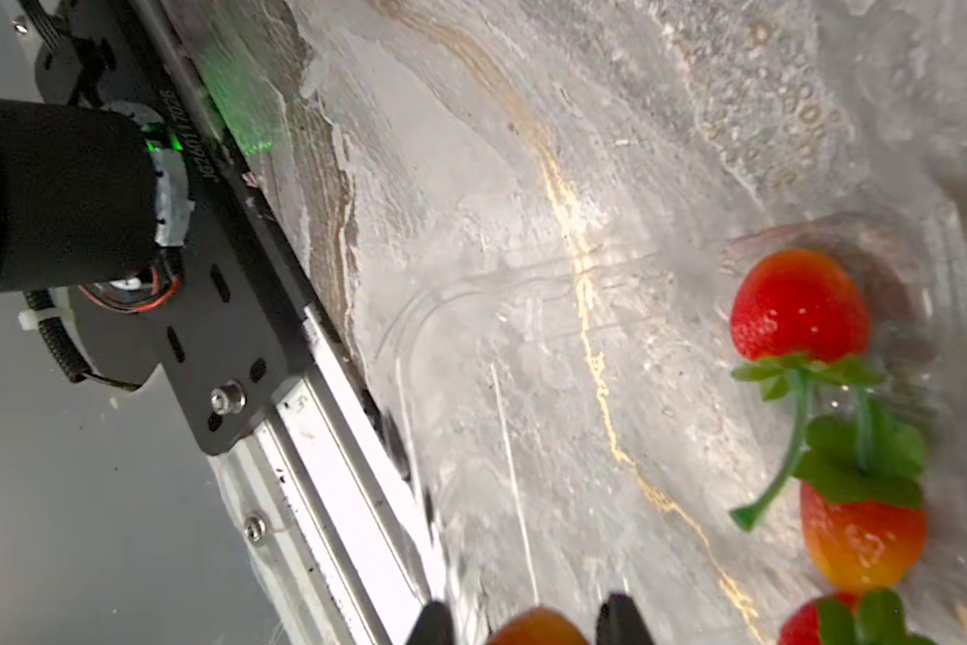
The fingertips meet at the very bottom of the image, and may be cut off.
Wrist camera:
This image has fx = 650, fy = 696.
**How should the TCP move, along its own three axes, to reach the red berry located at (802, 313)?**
2.1 inches right, then 0.9 inches up, then 2.0 inches forward

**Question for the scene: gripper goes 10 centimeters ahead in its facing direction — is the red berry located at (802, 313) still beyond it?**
no

